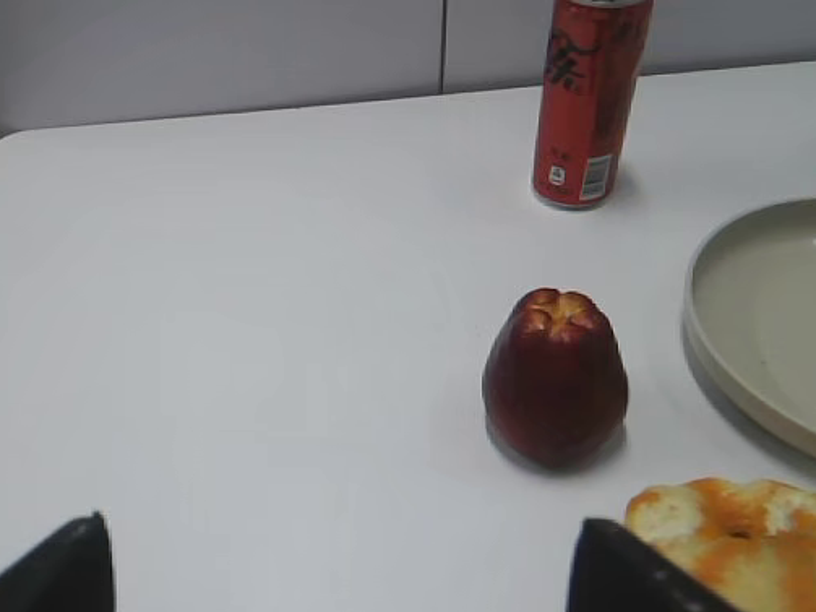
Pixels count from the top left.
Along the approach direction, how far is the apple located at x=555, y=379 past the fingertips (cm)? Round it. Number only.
24
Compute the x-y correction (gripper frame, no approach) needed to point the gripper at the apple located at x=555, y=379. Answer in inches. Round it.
right 4 / down 3
